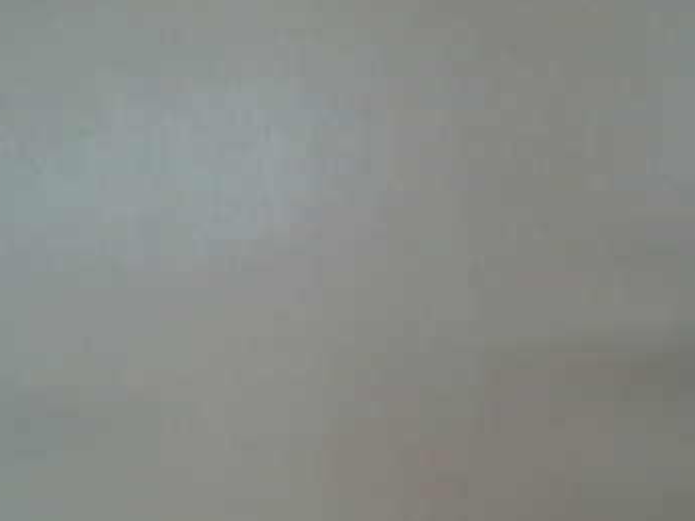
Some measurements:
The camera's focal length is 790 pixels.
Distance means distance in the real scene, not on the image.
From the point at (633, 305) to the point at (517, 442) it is 13.9cm.
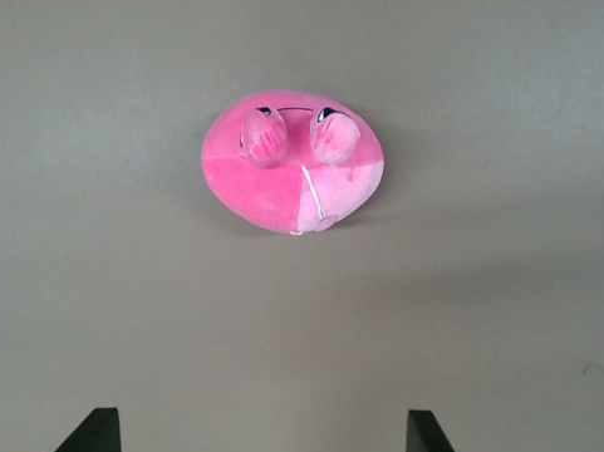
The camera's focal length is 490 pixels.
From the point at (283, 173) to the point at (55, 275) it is 35.5cm.
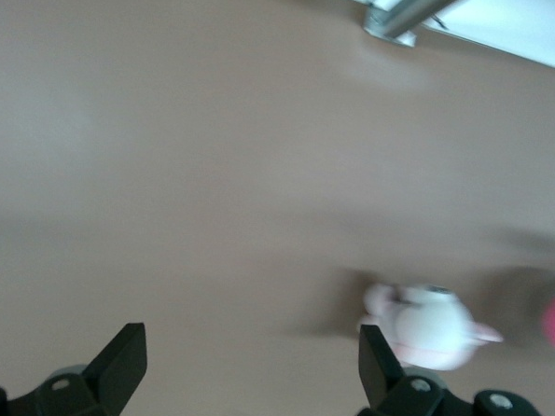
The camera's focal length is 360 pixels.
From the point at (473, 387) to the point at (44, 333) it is 74.0cm.
